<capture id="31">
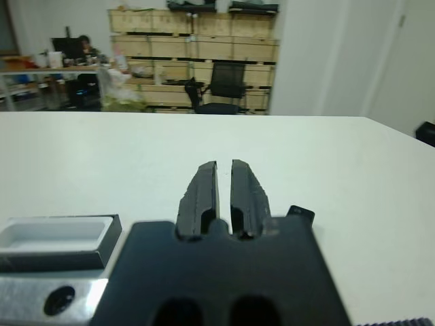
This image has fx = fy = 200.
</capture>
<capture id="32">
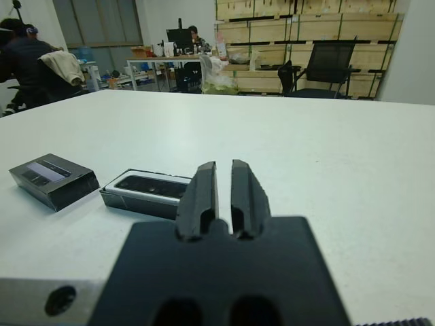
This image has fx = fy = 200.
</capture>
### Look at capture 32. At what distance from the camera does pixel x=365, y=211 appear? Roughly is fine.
21 centimetres

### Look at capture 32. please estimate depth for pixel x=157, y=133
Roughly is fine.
42 centimetres

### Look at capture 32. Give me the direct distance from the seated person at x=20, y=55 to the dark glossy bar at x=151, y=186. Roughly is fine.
208 centimetres

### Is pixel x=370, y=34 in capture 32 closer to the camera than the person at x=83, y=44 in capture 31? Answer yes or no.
yes

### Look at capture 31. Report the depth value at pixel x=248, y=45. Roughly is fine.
244 centimetres

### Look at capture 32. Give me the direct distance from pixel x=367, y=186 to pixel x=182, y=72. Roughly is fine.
380 centimetres

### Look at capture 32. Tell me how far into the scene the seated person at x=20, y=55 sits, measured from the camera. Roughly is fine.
143 centimetres

